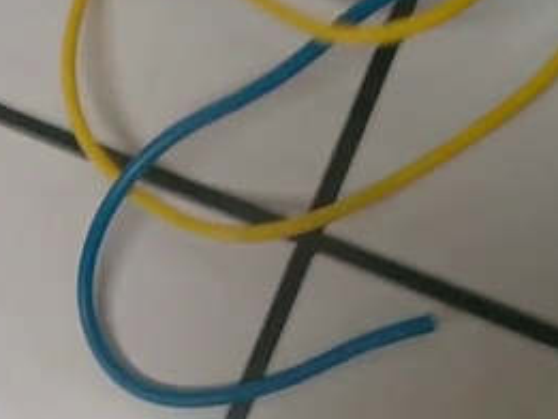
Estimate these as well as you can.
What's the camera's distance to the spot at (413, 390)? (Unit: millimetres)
Roughly 146 millimetres
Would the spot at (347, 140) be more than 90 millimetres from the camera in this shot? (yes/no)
Yes
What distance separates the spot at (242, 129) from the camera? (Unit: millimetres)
Roughly 154 millimetres
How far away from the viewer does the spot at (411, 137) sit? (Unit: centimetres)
Roughly 14.9 centimetres
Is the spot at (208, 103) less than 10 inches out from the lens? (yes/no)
Yes
